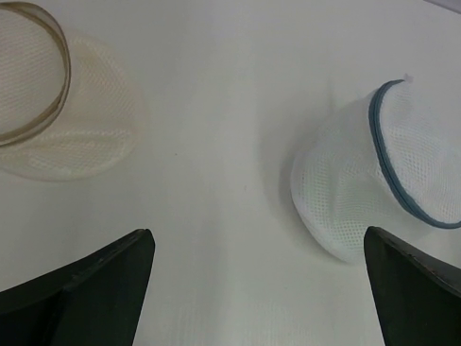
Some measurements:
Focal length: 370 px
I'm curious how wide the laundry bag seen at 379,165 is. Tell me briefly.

roughly 6.5 inches

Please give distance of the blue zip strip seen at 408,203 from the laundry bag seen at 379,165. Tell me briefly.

Somewhere around 1.6 inches.

